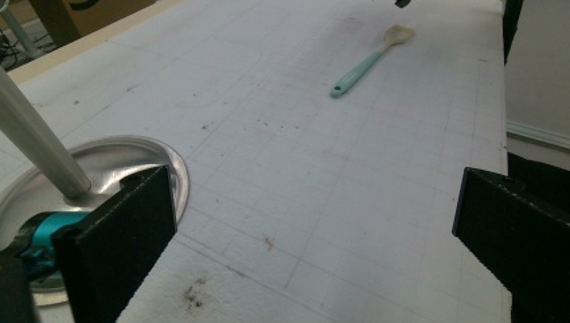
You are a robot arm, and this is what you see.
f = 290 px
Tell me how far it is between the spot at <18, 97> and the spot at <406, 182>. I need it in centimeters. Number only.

25.7

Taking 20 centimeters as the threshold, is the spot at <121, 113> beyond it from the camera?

Yes

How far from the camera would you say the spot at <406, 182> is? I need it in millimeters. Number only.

232

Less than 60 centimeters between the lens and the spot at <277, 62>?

Yes

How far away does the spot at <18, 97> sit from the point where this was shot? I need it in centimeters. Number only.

15.5

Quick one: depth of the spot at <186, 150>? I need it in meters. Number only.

0.261

